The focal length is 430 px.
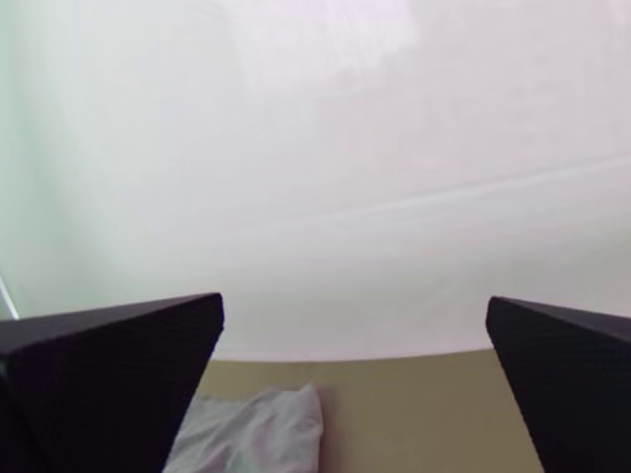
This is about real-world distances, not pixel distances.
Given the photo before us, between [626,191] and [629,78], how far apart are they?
0.477ft

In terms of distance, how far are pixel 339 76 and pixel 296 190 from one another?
16.5 cm

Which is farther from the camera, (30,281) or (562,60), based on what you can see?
(30,281)

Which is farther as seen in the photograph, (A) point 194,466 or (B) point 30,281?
(B) point 30,281

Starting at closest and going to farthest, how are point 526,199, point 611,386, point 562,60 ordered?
point 611,386 < point 562,60 < point 526,199

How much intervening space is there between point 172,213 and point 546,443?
66.1cm

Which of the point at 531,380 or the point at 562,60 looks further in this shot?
the point at 562,60

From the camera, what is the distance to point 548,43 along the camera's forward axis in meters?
0.400

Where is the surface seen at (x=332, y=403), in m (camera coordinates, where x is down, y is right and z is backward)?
(0.230, 0.020, -0.555)

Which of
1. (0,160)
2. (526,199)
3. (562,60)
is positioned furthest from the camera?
(0,160)

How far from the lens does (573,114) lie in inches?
16.67

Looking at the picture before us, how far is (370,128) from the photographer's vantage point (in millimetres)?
512

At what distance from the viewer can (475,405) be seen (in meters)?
0.464

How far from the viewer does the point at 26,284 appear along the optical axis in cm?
95.0

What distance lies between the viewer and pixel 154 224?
69.1cm

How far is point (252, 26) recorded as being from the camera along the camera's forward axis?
50.4 centimetres

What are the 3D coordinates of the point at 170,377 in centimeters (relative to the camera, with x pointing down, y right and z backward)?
(3.0, -3.1, -8.2)

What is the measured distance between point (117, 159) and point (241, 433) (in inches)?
18.86

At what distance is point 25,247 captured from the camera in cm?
88.1

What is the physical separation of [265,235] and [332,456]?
0.324 m

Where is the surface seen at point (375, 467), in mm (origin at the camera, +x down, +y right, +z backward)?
(264, 61, -429)

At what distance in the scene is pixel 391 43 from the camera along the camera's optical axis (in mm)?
461

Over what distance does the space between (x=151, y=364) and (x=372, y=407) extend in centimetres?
50.1
